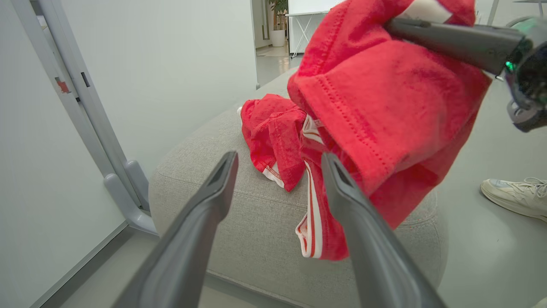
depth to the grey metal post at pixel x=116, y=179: 22 inches.
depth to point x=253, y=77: 52 inches.
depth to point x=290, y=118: 12 inches.
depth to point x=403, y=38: 6 inches.
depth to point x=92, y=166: 20 inches.
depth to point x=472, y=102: 5 inches.
